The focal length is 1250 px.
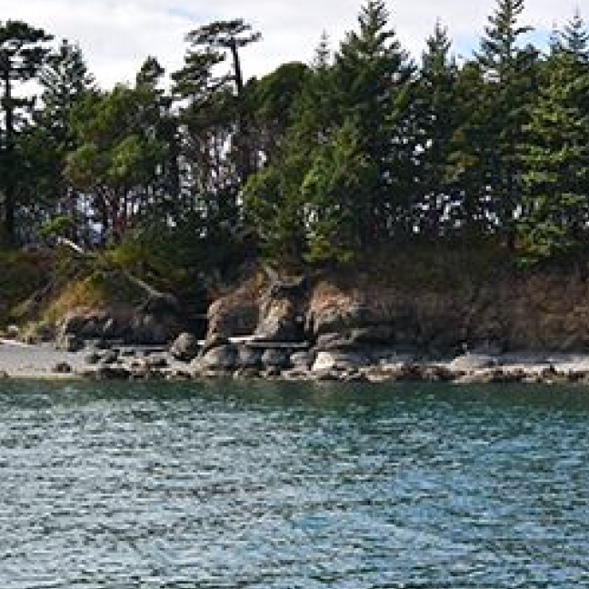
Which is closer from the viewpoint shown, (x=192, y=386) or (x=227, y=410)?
(x=227, y=410)

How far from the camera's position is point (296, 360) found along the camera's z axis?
218ft

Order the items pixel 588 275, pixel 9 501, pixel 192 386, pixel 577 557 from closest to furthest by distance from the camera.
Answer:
pixel 577 557, pixel 9 501, pixel 192 386, pixel 588 275

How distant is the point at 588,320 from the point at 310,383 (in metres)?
16.7

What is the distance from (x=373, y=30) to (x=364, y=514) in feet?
169

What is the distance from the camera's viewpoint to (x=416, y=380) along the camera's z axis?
203ft

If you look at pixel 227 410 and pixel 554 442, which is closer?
pixel 554 442

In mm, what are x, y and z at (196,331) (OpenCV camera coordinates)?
(-5934, 2236, 75787)

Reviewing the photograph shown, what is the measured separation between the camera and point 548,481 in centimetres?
3129

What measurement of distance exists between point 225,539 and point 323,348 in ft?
141

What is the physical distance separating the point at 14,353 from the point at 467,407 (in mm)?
32597

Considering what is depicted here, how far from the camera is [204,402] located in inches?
2041

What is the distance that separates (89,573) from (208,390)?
35.8 meters

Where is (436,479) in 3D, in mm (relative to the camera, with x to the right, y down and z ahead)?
(3566, 4638, 31293)

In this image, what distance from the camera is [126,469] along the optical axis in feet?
111

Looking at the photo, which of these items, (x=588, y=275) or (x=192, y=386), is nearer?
(x=192, y=386)

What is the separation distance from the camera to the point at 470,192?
7154 cm

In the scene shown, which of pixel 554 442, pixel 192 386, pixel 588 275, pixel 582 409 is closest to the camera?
pixel 554 442

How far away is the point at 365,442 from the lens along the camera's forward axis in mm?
39233

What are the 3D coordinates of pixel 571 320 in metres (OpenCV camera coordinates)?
(15.07, 1.41, 68.22)

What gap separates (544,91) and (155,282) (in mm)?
26147

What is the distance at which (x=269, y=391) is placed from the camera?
57141 millimetres

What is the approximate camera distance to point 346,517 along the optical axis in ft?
86.5
